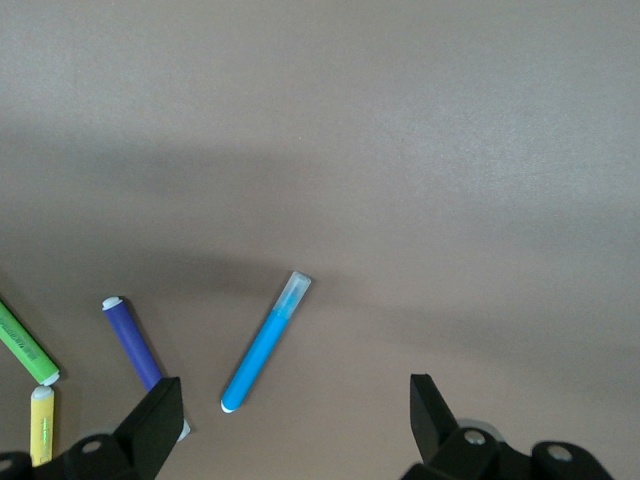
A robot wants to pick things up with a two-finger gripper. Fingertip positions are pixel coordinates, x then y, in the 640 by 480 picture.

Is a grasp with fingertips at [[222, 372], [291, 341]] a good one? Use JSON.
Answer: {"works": false, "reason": "slips"}

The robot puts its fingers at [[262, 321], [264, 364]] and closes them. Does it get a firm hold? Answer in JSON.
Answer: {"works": false, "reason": "too_narrow"}

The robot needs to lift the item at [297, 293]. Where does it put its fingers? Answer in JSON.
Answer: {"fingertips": [[242, 332], [284, 354]]}

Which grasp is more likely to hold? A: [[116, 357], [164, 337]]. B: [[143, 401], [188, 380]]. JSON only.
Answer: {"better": "A", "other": "misses"}

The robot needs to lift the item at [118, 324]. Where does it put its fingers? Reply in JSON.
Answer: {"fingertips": [[115, 344], [154, 330]]}

